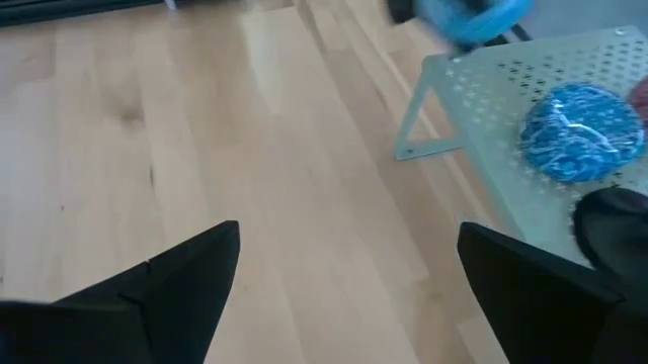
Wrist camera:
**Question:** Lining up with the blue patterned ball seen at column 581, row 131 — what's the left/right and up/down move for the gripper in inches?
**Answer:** right by 5.8 inches; up by 0.5 inches

